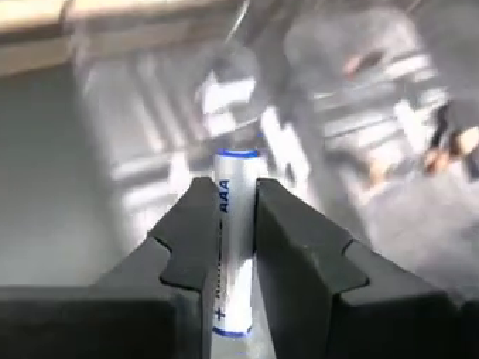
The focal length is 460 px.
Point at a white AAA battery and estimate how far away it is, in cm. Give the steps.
Position in the image: (235, 163)
Edge pixels: (236, 151), (236, 337)
Span in the image = 337 - 151 = 186 px
Actual span ≈ 4.2 cm
Distance = focal length × actual span / span in the image = 460 × 4.2 / 186 = 10.4 cm
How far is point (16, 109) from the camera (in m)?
0.32
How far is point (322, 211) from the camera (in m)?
0.35
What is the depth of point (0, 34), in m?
0.32
